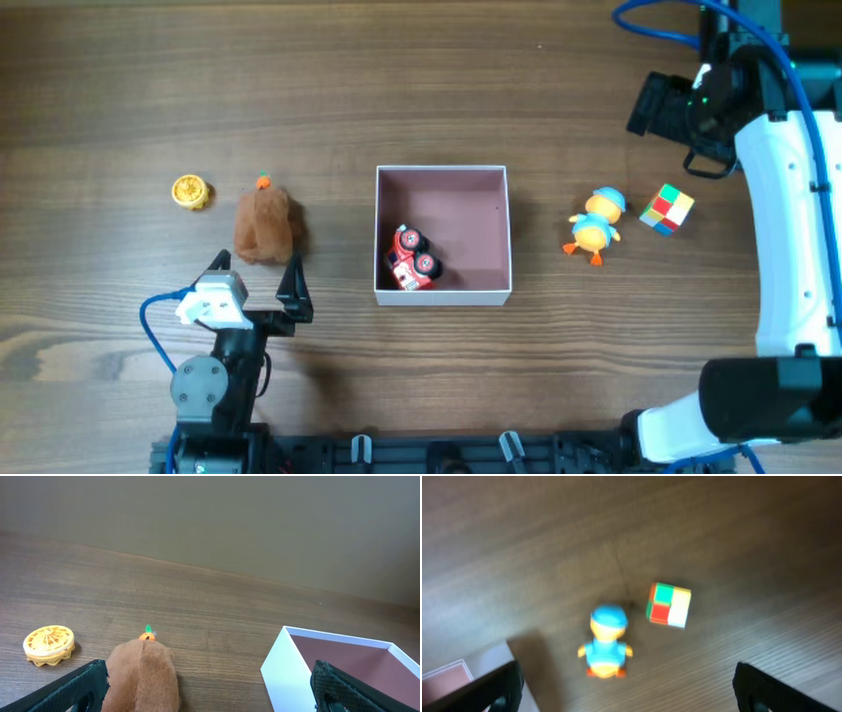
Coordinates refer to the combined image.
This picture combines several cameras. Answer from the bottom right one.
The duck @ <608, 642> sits 30.4 cm from the camera.
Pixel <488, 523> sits 32.5 cm from the camera.
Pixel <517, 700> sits 9.0 cm from the camera.
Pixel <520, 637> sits 33.5 cm from the camera.
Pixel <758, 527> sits 34.0 cm from the camera.
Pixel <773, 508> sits 33.9 cm from the camera.
